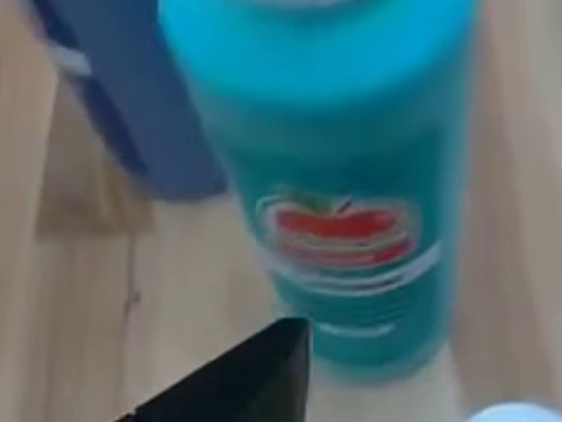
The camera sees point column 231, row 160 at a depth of 13.4 centimeters.
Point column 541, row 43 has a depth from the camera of 27.6 centimeters.
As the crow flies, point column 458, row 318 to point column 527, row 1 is 13.4 centimeters.
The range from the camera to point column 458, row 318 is 22.9 centimeters.
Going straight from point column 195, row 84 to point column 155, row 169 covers 13.2 centimeters.
